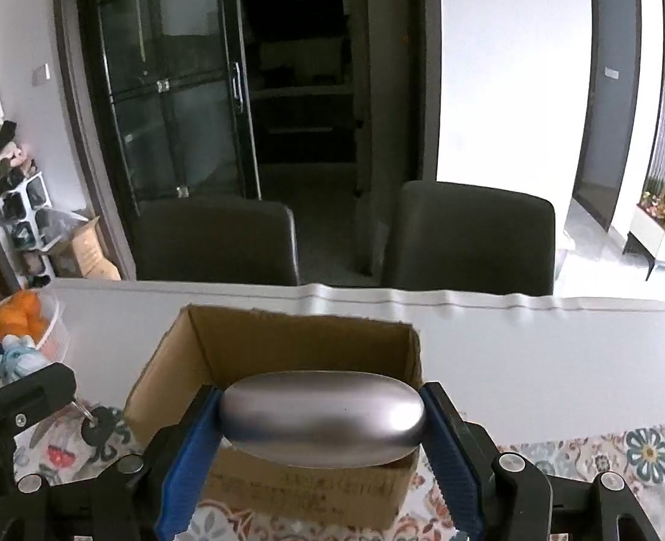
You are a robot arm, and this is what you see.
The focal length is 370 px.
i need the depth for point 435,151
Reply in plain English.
From the viewpoint of this photo, point 435,151 is 50.3 inches away.
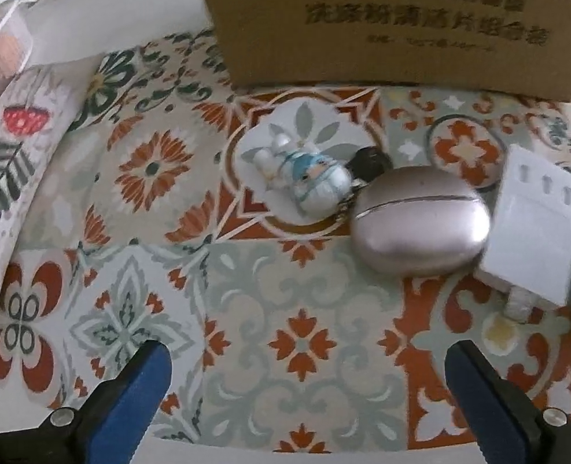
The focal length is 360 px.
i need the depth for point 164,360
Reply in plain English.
From the viewpoint of this photo, point 164,360 is 4.2 inches away.
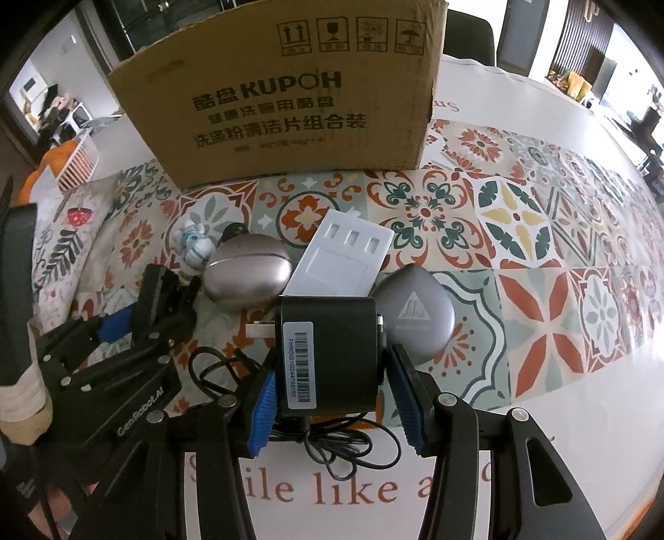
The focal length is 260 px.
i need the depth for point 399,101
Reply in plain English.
From the viewpoint of this photo, point 399,101 is 5.2 inches away.
